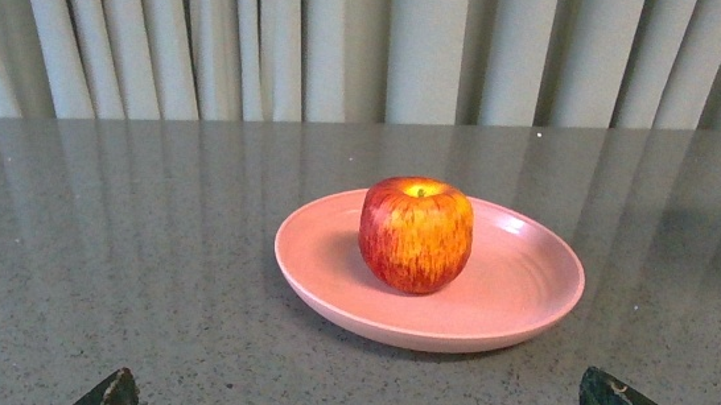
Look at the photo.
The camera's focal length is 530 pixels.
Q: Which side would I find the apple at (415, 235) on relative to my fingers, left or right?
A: right
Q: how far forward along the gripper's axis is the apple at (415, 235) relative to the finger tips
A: about 19.0 centimetres
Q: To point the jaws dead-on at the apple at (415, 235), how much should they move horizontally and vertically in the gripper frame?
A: right: 5.6 centimetres, then down: 6.6 centimetres
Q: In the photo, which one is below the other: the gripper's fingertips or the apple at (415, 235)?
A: the gripper's fingertips
